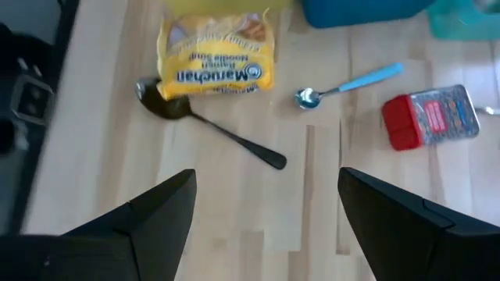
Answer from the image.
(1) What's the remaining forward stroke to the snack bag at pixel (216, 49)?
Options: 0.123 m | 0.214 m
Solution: 0.214 m
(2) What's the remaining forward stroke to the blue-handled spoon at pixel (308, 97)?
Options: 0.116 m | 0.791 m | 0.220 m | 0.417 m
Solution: 0.220 m
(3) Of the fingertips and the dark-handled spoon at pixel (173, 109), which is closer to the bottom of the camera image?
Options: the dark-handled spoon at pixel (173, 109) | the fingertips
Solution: the fingertips
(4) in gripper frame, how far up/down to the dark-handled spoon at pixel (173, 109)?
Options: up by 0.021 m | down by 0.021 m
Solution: down by 0.021 m
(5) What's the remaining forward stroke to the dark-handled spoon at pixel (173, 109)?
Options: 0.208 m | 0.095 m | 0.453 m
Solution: 0.208 m
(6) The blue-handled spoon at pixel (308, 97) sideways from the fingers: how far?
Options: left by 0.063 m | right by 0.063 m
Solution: right by 0.063 m
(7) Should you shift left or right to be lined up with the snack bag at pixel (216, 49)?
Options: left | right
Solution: left
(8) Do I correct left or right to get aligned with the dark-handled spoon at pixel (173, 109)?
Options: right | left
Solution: left
